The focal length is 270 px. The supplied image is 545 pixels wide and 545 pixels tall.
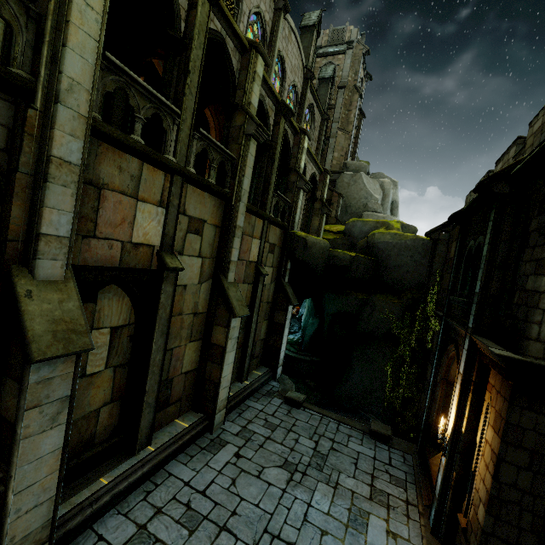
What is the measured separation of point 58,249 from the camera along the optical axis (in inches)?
193

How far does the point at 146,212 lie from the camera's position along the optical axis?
706cm

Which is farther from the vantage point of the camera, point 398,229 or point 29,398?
point 398,229

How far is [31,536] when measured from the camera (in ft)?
15.9

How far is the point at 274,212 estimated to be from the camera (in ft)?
73.5

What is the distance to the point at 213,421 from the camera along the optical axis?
390 inches

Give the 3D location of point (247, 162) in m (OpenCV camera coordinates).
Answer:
(-0.92, -4.05, 10.00)

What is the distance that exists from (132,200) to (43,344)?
146 inches

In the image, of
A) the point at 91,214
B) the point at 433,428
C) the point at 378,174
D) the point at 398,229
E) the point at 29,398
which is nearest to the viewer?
the point at 29,398

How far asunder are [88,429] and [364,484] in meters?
8.36

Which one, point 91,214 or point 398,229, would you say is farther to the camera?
point 398,229

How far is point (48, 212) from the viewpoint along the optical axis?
4684mm

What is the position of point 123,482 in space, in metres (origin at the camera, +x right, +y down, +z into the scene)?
(-3.79, 5.33, 6.91)

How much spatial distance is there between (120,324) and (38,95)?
489 cm

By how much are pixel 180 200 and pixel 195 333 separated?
4.65 metres

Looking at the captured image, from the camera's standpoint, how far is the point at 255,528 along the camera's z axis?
6.77 meters

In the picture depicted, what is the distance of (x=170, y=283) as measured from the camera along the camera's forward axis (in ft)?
25.7

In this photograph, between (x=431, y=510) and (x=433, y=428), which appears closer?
(x=431, y=510)

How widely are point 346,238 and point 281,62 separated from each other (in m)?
13.1

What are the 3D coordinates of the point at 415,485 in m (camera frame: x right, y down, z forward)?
(4.80, 7.14, 9.12)

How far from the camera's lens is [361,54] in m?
30.1

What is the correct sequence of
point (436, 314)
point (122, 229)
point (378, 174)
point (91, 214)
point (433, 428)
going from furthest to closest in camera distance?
point (378, 174), point (436, 314), point (433, 428), point (122, 229), point (91, 214)

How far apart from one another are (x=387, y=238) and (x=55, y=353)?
18.8 m
